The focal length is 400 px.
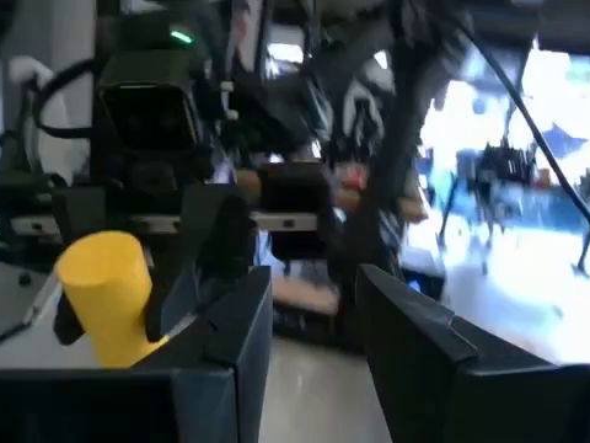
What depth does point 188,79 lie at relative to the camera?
0.198 metres

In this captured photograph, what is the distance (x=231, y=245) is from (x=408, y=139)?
30.0 centimetres

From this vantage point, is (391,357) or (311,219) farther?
(311,219)

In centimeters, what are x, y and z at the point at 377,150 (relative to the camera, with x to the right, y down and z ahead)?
(9.2, -7.9, 44.8)

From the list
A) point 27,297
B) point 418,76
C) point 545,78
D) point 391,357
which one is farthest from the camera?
point 545,78

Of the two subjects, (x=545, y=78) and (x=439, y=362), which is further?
(x=545, y=78)

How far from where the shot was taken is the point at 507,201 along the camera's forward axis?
11.894 ft

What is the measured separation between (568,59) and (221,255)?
4245 mm

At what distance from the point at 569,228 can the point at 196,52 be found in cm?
430.7

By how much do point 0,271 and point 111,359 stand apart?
0.570 metres

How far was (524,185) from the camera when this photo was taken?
3.578 metres

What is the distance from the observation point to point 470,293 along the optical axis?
2.949 meters

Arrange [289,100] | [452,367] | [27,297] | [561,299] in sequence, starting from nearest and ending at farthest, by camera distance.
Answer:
1. [452,367]
2. [289,100]
3. [27,297]
4. [561,299]

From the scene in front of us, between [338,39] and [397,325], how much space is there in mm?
341

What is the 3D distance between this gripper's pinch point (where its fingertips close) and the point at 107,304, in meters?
0.088

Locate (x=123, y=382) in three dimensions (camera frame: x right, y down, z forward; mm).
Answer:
(-15, 14, 35)

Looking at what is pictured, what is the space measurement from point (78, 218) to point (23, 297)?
0.431 m

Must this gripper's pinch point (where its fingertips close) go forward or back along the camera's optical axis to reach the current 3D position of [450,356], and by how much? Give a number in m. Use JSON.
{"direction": "back", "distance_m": 0.047}

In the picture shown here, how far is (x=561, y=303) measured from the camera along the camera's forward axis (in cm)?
300.2

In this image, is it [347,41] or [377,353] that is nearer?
[377,353]

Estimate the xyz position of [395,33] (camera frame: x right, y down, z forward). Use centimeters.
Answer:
(10.0, -18.7, 40.0)

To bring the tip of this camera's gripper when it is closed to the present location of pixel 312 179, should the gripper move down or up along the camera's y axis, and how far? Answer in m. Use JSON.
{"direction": "up", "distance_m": 0.041}

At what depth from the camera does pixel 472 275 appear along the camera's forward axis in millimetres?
3314

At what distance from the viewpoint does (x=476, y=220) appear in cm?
369.1

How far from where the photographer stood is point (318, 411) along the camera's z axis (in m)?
0.413

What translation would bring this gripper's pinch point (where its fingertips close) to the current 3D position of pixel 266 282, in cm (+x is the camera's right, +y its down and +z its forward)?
(-1.4, -0.4, -1.6)

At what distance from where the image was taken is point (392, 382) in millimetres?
83
